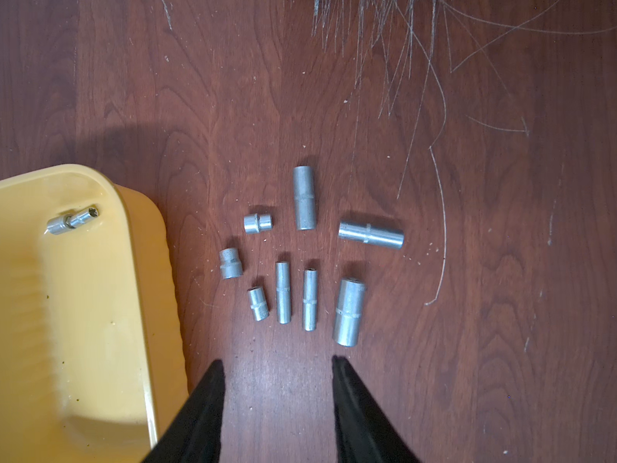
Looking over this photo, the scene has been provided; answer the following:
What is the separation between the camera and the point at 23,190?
0.576 feet

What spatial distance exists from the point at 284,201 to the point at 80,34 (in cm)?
26.3

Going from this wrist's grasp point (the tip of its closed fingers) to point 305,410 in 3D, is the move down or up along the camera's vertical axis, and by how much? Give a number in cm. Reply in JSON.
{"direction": "down", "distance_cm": 9.0}

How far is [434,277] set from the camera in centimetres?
21.1

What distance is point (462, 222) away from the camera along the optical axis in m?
0.209

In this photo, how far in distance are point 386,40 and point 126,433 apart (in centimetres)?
39.1

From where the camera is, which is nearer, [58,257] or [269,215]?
[269,215]

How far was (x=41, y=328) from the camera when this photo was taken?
0.224 m

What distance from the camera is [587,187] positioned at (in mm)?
202

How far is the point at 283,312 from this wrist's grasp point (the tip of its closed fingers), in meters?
0.117

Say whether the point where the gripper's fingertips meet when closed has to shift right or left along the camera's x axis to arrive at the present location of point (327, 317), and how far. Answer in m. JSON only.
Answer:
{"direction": "right", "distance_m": 0.023}

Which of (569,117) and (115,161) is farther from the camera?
(115,161)

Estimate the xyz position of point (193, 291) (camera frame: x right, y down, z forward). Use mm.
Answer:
(-105, 50, 227)

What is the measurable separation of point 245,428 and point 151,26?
1.158 ft

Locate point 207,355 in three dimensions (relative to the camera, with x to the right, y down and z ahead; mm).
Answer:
(-91, 103, 225)

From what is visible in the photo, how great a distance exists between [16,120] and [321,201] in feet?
1.083

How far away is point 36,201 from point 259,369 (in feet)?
0.753

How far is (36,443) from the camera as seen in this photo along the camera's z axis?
21.0 cm

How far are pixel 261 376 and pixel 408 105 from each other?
0.240 m

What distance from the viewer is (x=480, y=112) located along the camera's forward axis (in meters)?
0.207

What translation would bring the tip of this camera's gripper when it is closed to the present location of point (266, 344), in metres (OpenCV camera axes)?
(-0.028, 0.041, 0.126)

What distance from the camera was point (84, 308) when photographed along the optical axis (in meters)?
0.231

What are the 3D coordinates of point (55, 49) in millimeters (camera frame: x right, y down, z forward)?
(-260, -174, 239)

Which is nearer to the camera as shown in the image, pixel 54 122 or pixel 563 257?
pixel 563 257

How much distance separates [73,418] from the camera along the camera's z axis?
9.09 inches
